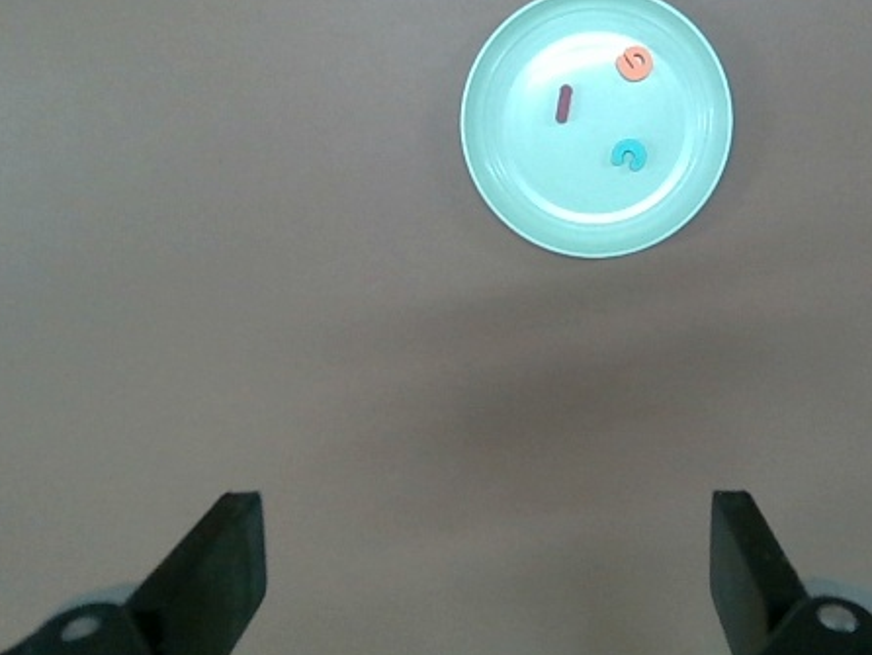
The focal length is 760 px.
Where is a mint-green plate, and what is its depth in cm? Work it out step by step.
Position in the image: (595, 184)
Edge pixels: (462, 122), (732, 122)
Apparent span = 732 - 462 = 270 px
True span: about 19.6 cm
Depth = focal length * true span / apparent span = 760 * 19.6 / 270 = 55.2 cm
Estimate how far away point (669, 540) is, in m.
0.620
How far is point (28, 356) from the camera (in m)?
0.611
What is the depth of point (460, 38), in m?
0.568
